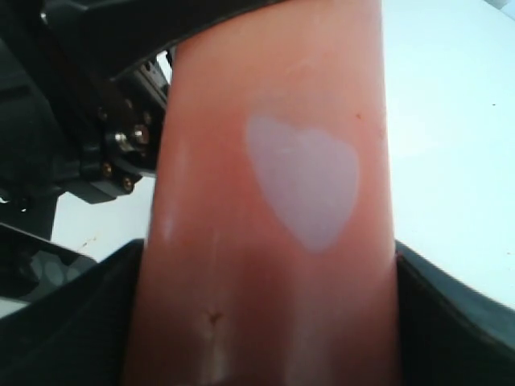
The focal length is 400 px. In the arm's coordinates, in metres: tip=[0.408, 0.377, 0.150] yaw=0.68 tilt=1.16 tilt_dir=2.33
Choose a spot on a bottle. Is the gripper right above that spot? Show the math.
Bottle: pixel (265, 241)
Going straight down, the gripper lands at: (262, 288)
Gap right in the picture ≈ 0.006 m
Gap up in the picture ≈ -0.013 m (measured parallel to the ground, though from here the point appears above the landing spot)
Picture right, in the arm's axes = (cos(yaw), sin(yaw)) = (cos(0.68), sin(0.68)) = (0.778, 0.629)
Picture up, in the arm's axes = (-sin(yaw), cos(yaw)) = (-0.629, 0.778)
Move = gap right × picture right + gap up × picture up = 0.006 × (0.778, 0.629) + (-0.013) × (-0.629, 0.778) = (0.013, -0.006) m
Target = tip + move = (0.408, 0.377) + (0.013, -0.006) = (0.421, 0.371) m
Length of the move = √(0.013² + (-0.006)²) = 0.014 m
Lined up (within 0.02 m)? 0.014 < 0.02, so yes
